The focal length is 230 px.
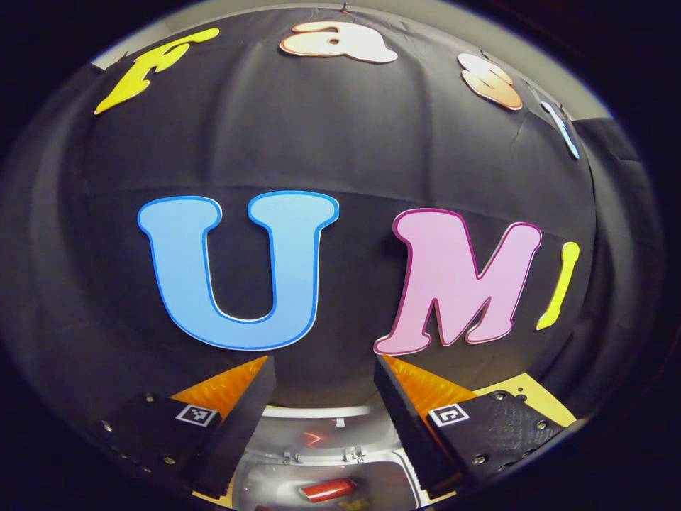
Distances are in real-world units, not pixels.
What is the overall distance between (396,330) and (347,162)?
33.3 cm

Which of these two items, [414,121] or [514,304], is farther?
[514,304]

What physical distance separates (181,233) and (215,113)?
241mm

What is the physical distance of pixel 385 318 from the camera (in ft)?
1.241

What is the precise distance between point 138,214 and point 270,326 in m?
0.337

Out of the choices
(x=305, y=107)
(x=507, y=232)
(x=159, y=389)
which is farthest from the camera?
(x=159, y=389)

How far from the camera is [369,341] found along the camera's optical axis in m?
0.388

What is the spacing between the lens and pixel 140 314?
0.329 m

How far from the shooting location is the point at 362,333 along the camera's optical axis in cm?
38.3

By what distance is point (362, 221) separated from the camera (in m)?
0.339

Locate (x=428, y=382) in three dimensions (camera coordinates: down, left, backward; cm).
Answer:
(7.8, -5.1, -10.0)

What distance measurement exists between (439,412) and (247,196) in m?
0.347

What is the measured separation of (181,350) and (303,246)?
14.96 inches

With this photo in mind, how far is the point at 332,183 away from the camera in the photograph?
32.2 cm

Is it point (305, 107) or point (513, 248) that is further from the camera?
point (513, 248)

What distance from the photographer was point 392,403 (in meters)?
0.099

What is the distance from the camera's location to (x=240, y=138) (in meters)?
0.286

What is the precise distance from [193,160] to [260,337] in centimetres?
36.5

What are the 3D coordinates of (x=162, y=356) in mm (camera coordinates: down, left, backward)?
(272, 418, -363)

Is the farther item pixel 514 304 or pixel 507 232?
pixel 514 304

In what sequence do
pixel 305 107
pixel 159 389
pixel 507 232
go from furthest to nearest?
pixel 159 389
pixel 507 232
pixel 305 107

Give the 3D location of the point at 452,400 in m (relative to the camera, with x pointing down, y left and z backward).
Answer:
(0.075, -0.054, -0.075)

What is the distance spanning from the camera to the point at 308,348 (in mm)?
381
